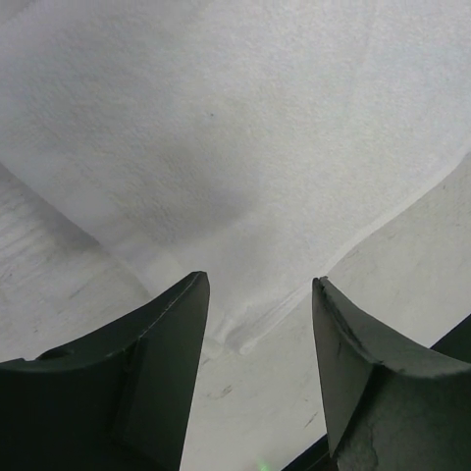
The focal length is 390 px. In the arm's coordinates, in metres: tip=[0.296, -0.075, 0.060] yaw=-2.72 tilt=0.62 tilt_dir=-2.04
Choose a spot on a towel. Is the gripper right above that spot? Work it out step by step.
Towel: pixel (233, 139)
Spot straight below the gripper: (215, 233)
Gap right in the image ≈ 0.012 m
Gap up in the image ≈ 0.044 m
Image right, in the arm's axes = (cos(yaw), sin(yaw)) = (cos(-2.72), sin(-2.72)) = (-0.912, -0.409)
Image up, in the arm's axes = (-sin(yaw), cos(yaw)) = (0.409, -0.912)
Move = gap right · image right + gap up · image up = 0.012 · (-0.912, -0.409) + 0.044 · (0.409, -0.912) = (0.007, -0.045) m
Goal = tip + move = (0.296, -0.075) + (0.007, -0.045) = (0.303, -0.120) m
Distance to move = √(0.007² + (-0.045)²) = 0.046 m
Lined up (within 0.02 m)? 0.046 ≥ 0.02, so no
